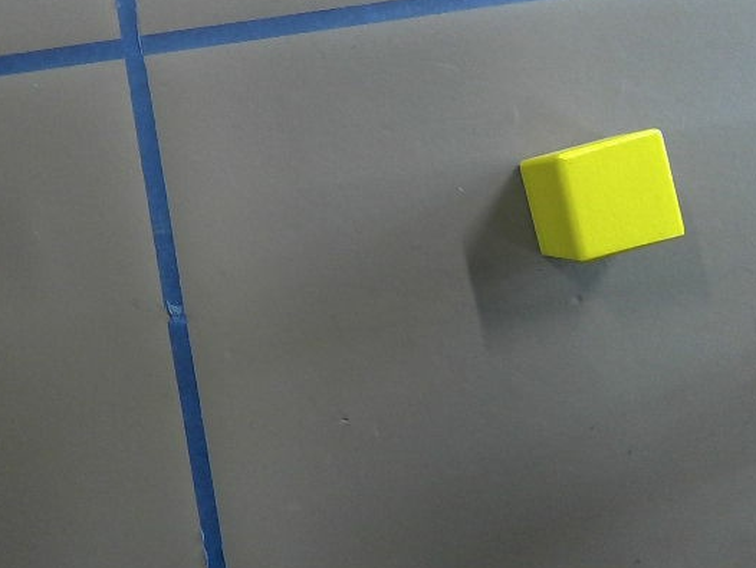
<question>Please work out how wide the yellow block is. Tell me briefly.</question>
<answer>That'd be about 63mm.</answer>
